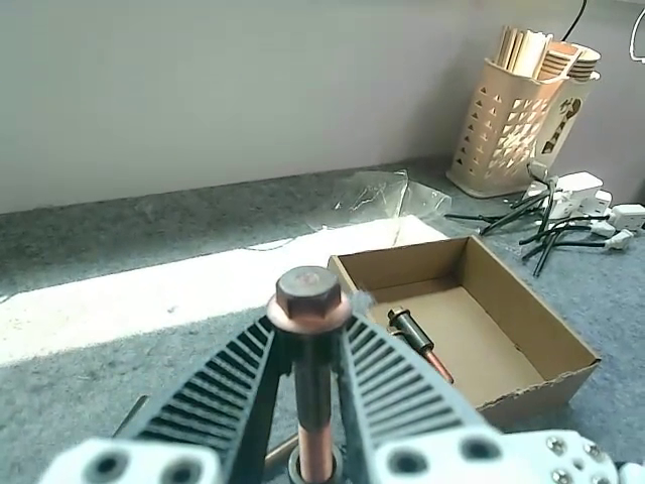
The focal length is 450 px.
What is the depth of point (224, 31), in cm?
43.9
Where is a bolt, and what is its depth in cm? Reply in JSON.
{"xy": [308, 301], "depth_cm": 10.8}
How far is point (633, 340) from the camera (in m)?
0.419
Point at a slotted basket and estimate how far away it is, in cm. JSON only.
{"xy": [523, 110], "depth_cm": 54.1}
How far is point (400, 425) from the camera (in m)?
0.085
